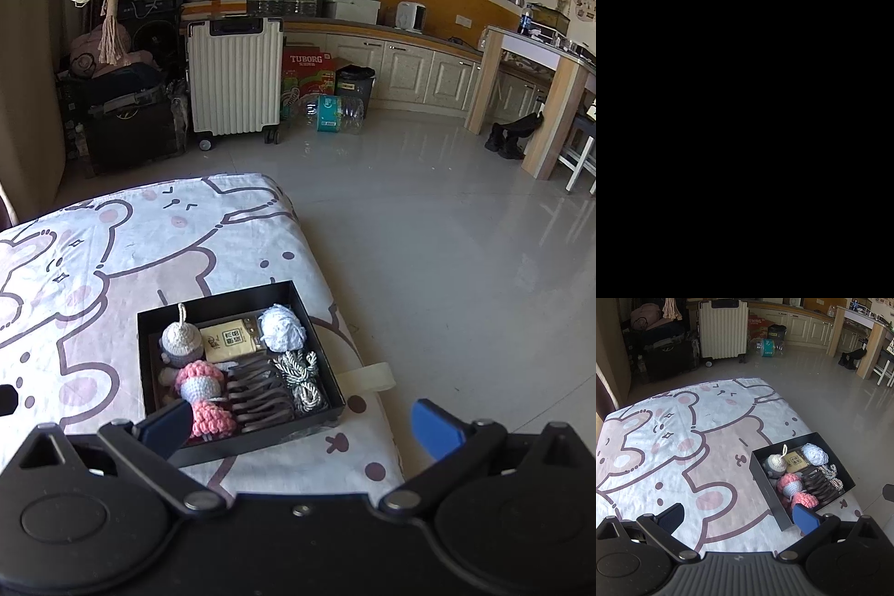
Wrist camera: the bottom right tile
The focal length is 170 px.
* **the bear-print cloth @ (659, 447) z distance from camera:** 17.8 in.
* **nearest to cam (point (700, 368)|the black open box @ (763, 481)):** The black open box @ (763, 481).
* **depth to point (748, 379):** 28.0 in.
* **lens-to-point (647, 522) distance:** 3.0 in.
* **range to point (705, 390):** 25.2 in.
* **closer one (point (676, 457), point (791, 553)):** Point (791, 553).
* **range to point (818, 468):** 15.5 in.
